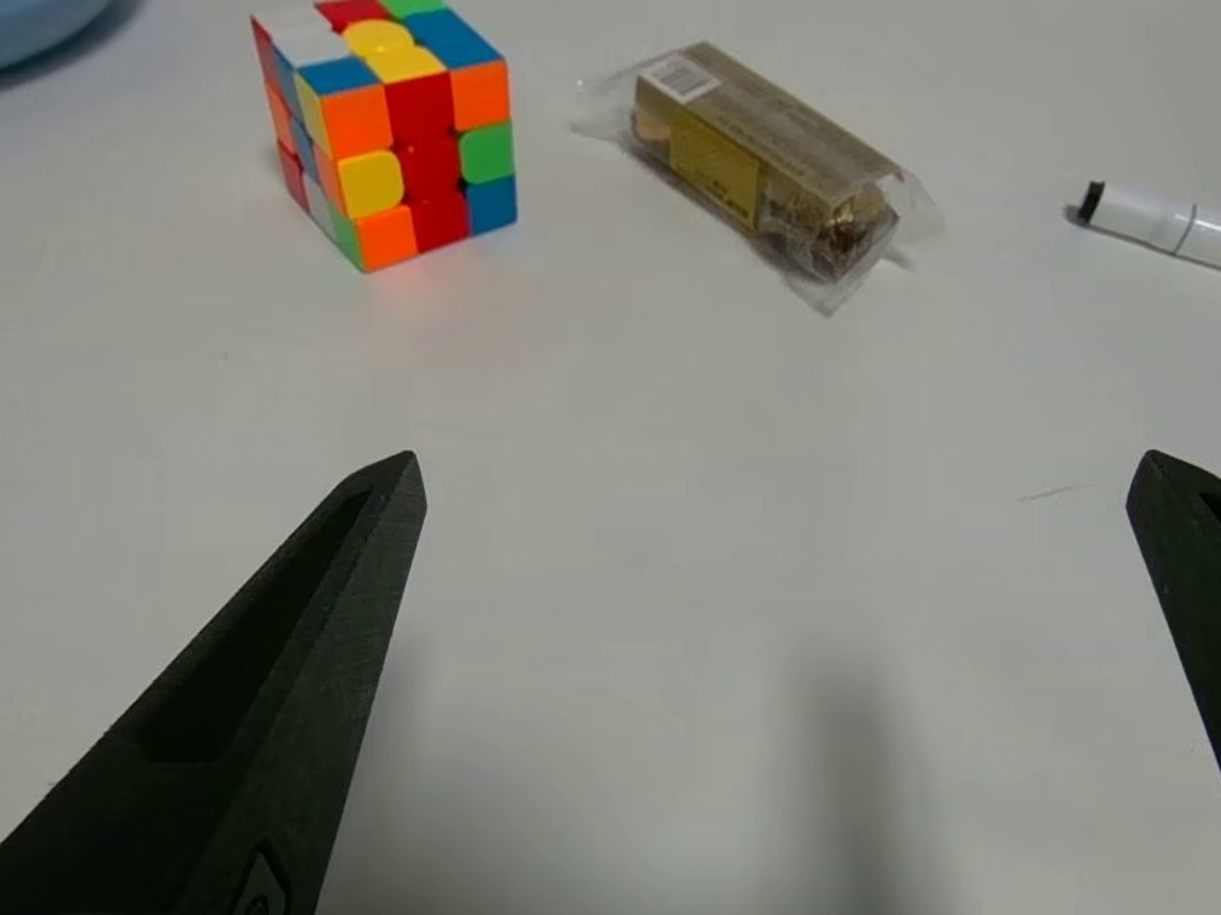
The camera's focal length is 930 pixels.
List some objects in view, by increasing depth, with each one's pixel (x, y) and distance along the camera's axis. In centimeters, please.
- colorful rubik's cube: [391, 118]; 25.6 cm
- gold wrapped snack bar: [818, 196]; 28.1 cm

